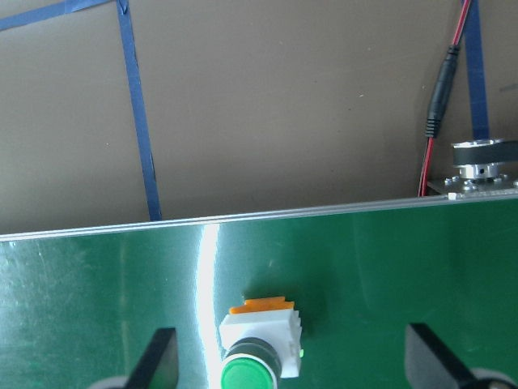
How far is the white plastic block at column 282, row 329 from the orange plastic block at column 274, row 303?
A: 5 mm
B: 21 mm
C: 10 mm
B
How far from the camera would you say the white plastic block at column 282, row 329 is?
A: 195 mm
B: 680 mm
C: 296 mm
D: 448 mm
A
